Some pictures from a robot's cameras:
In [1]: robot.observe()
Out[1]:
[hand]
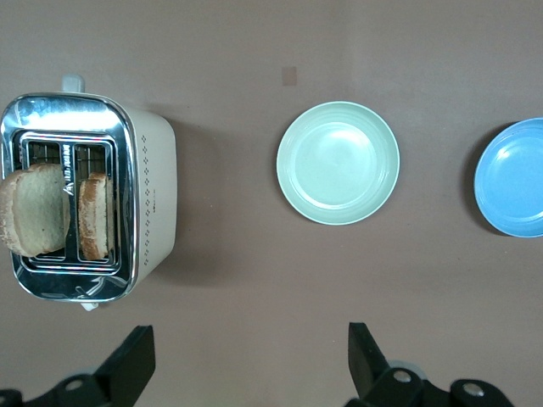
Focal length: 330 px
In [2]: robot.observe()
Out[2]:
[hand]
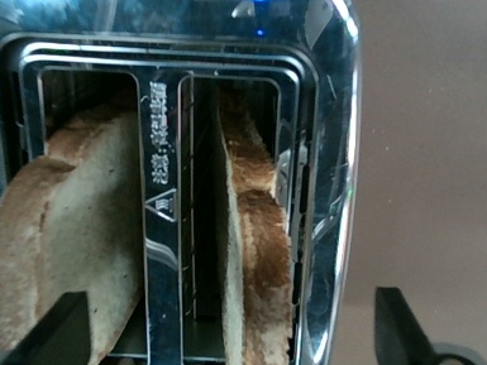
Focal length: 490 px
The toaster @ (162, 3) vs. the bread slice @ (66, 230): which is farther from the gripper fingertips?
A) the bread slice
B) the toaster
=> B
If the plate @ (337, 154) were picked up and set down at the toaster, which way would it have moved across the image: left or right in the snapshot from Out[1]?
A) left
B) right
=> A
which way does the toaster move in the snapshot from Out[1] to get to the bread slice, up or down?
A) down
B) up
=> A
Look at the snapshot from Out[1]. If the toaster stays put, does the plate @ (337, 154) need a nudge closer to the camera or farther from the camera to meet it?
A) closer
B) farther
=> A
